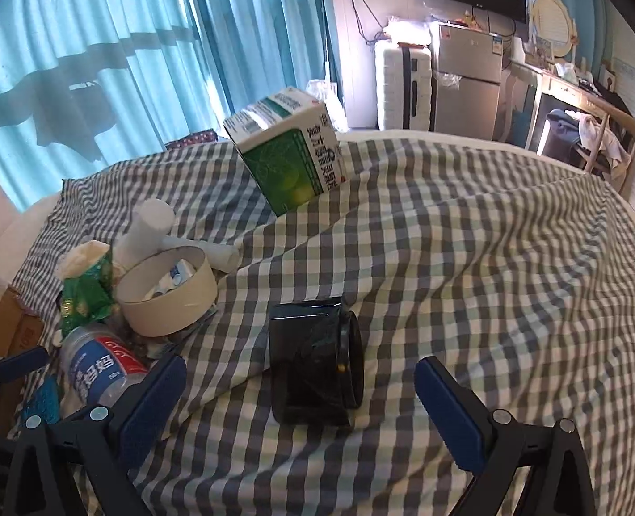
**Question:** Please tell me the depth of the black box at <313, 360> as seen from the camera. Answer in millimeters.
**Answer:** 130

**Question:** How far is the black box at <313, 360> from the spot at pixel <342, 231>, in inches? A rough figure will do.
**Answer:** 4

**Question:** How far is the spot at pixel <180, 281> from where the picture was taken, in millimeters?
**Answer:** 196

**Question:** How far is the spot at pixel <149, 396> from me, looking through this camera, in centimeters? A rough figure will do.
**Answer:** 7

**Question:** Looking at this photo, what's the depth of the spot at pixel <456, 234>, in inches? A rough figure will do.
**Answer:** 7

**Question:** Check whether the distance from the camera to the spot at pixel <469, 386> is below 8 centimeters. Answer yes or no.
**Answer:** No.

